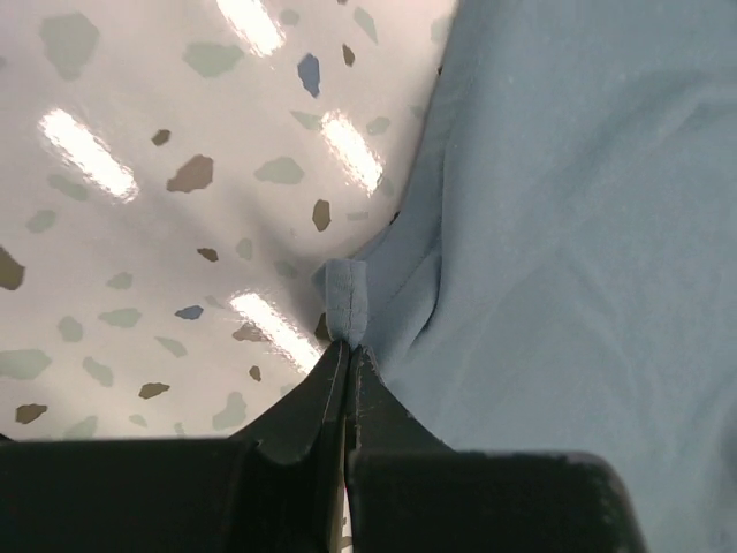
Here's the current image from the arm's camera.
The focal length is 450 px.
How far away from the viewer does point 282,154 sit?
~188 millimeters

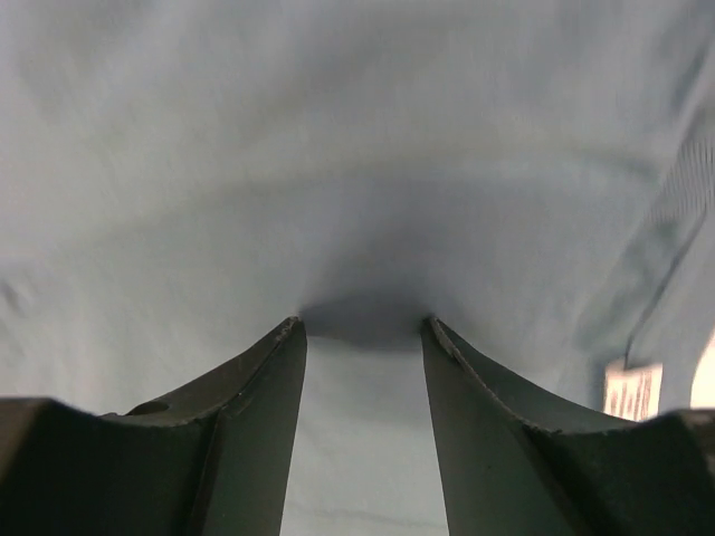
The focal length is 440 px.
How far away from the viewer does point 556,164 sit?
~130 millimeters

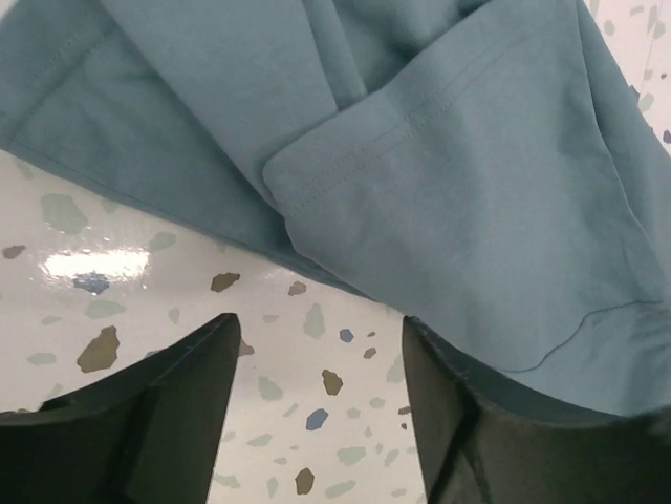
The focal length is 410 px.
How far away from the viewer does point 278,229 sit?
~195 millimeters

